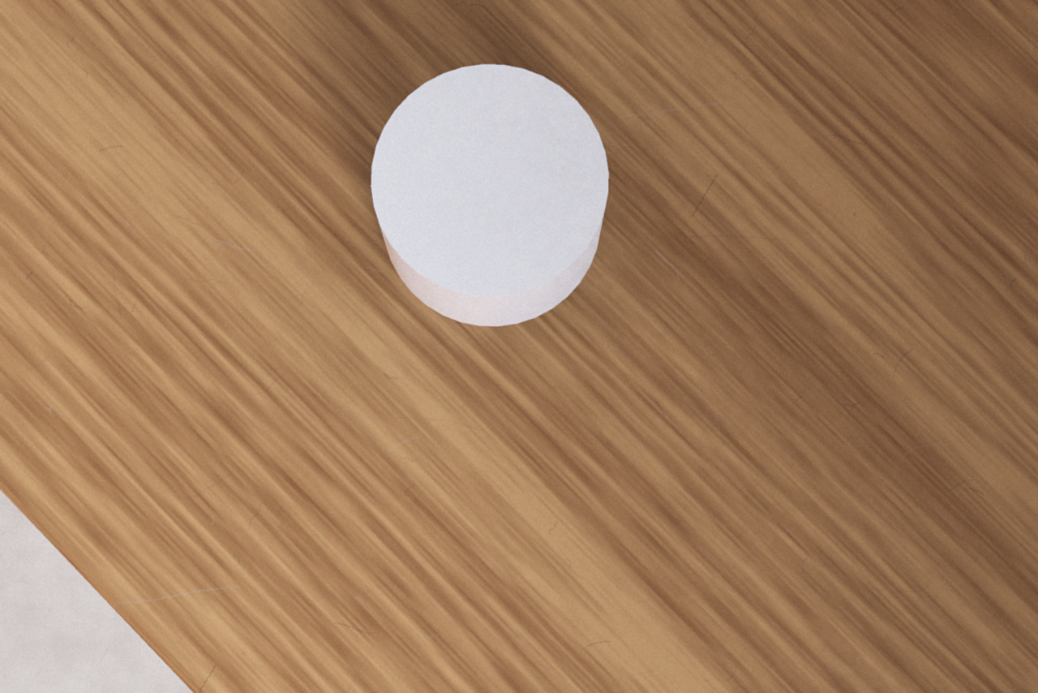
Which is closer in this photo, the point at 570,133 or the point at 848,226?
the point at 570,133

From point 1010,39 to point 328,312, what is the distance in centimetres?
18.4

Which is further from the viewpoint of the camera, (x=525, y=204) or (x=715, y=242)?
(x=715, y=242)

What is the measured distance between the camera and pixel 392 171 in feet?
1.55

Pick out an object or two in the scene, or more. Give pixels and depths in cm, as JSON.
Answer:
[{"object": "cylinder", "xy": [490, 193], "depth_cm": 47.3}]

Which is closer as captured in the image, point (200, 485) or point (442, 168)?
point (442, 168)

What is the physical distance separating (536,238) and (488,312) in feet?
0.09

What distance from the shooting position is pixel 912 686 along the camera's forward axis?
49.8 cm

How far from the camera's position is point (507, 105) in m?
0.48

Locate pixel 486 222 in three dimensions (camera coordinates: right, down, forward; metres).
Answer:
(-0.007, -0.028, 0.472)

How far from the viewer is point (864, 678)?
0.50m

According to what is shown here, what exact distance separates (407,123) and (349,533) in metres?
0.10

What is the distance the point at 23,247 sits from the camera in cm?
51.4

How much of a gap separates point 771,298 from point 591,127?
0.07m

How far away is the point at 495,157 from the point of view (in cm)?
47.5

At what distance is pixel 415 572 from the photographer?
19.77 inches

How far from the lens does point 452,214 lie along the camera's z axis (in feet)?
1.55

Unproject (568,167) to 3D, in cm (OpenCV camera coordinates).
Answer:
(1.1, -4.1, 47.4)
